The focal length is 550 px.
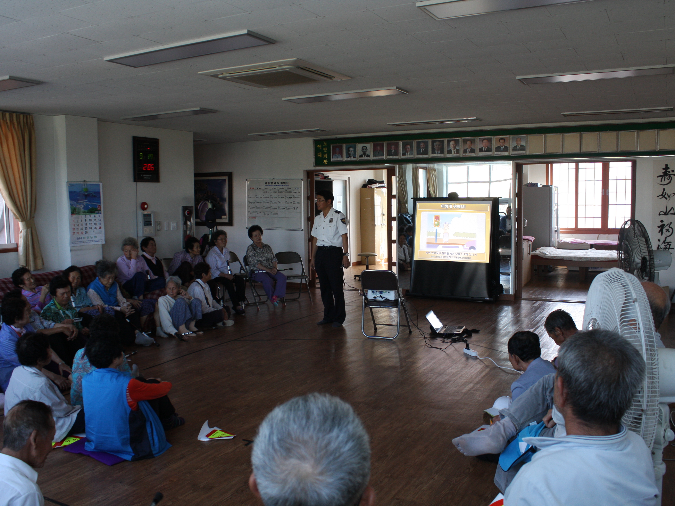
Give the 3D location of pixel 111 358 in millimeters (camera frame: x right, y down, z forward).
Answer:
(-1392, 649, 3343)

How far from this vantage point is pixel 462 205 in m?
8.68

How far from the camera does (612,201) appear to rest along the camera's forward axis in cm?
1318

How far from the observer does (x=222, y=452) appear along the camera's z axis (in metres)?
3.51

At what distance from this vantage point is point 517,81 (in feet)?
17.4

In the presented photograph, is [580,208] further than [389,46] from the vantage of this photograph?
Yes

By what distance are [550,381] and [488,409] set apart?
1.29m

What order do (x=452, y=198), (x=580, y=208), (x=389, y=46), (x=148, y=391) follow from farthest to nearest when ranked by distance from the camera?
(x=580, y=208)
(x=452, y=198)
(x=389, y=46)
(x=148, y=391)

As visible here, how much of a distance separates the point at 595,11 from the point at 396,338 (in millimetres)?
4048

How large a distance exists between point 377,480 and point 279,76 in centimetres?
341

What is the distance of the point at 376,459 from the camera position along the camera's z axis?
3.36 meters

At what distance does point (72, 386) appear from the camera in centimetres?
382

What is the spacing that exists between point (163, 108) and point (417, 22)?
4197mm

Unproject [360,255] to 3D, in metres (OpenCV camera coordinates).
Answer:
(0.48, 0.05, 11.48)

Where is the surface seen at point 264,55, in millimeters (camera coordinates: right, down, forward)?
(-570, -1534, 4243)

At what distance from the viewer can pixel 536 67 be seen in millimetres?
4781

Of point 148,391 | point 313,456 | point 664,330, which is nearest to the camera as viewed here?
point 313,456

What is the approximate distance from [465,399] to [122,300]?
4147mm

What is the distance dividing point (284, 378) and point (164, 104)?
361 centimetres

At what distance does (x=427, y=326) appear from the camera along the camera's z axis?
6949 millimetres

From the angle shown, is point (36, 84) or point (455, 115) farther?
point (455, 115)

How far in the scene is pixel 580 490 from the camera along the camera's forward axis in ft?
4.55

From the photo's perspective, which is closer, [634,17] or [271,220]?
[634,17]
